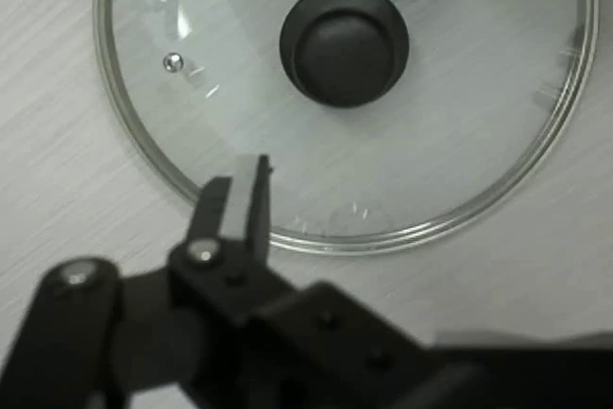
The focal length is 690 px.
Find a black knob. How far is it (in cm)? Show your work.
Position in the image: (344, 38)
Opposite edges: (280, 45), (408, 45)
Size in the image = 408 - 280 = 128 px
Real size: about 5.6 cm
Depth = focal length * real size / size in the image = 690 * 5.6 / 128 = 30.2 cm
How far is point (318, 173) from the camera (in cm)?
38.2
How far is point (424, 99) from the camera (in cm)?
36.0
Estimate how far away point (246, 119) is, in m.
0.375
